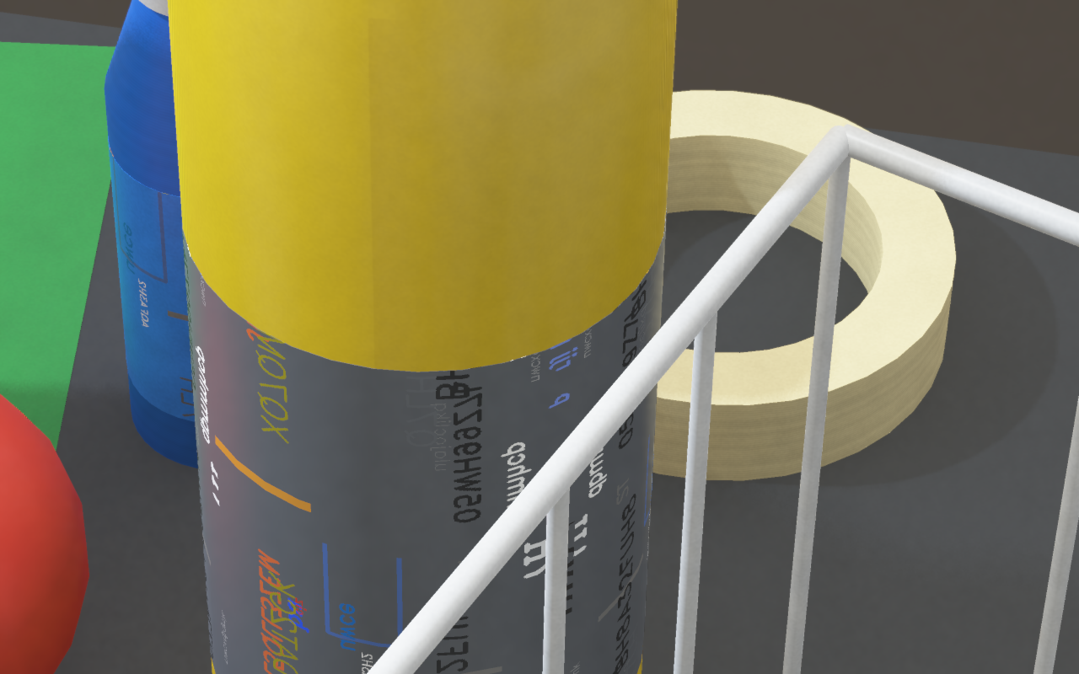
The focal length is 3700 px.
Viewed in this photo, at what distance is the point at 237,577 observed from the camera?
0.703 meters

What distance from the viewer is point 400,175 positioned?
610 mm

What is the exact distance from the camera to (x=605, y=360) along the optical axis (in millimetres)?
660

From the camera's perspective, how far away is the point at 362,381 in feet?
2.114

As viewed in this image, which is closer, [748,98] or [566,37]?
[566,37]

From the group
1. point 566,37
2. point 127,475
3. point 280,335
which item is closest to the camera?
point 566,37

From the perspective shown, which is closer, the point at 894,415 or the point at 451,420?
the point at 451,420

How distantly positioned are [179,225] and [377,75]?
20.1cm

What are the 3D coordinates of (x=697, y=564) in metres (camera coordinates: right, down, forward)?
(0.027, 0.039, 0.632)

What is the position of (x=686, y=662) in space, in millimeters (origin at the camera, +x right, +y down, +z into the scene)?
(26, 57, 649)

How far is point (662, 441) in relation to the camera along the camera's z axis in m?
0.834

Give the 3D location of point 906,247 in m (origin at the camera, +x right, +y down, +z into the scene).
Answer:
(0.086, -0.021, 0.863)

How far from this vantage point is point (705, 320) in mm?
587

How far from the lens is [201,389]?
2.239 ft

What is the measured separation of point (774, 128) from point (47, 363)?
183 millimetres

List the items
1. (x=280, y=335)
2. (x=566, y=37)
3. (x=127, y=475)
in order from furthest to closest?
(x=127, y=475) > (x=280, y=335) > (x=566, y=37)

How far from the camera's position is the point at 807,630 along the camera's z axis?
0.807m

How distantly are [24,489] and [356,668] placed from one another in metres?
0.089

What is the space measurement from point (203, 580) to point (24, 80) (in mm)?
180

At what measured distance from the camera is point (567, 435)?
664mm

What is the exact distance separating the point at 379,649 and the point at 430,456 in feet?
0.173

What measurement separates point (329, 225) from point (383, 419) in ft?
0.145
